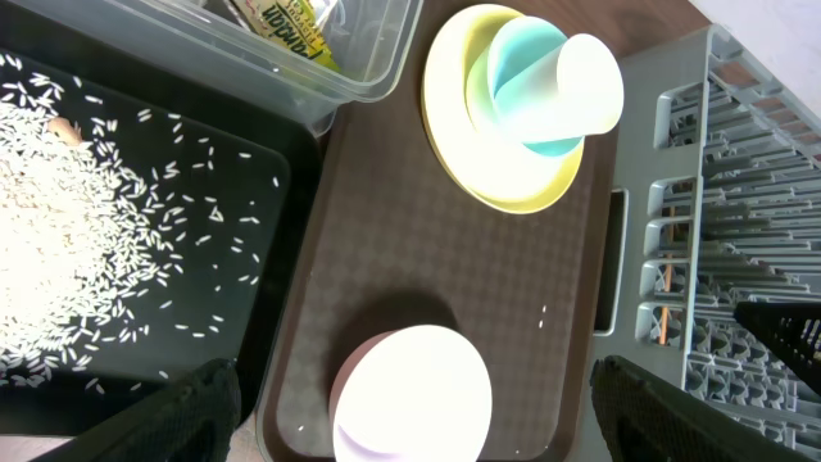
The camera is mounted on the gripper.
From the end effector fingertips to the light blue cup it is 34.3 centimeters.
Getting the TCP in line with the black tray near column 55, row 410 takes 18.6 centimeters left and 10.6 centimeters down.
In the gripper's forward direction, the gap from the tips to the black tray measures 8.1 centimeters.
